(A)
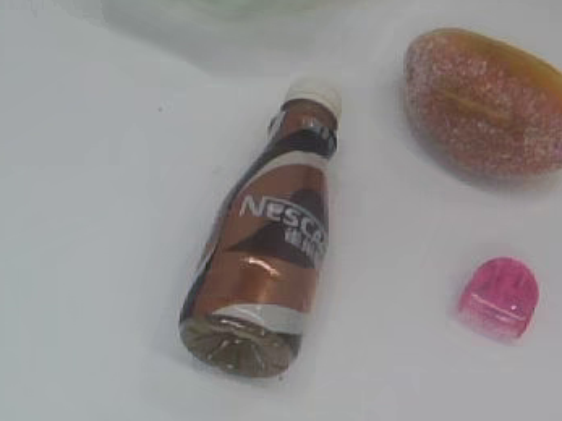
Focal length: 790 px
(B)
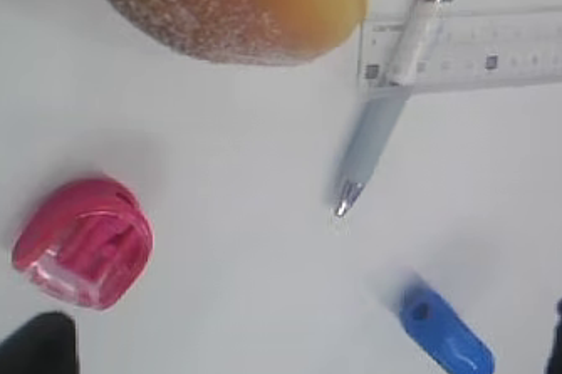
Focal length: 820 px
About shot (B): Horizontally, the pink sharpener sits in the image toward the left.
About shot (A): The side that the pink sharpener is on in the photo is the right.
